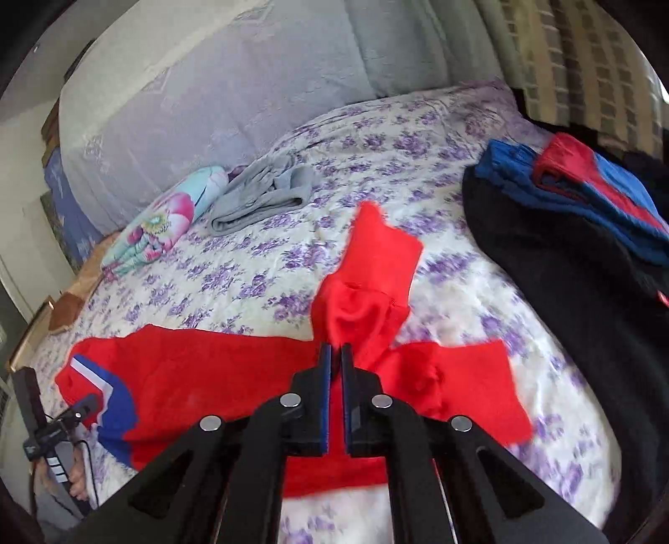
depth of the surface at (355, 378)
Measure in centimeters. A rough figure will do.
9 cm.

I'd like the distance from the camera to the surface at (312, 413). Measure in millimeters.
75 mm.

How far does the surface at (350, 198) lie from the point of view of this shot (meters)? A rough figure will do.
0.45 m.

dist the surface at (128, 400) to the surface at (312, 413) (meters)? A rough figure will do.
0.29 m.

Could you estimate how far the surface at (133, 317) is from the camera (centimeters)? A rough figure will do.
39 cm.

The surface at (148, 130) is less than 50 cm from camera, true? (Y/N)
N.

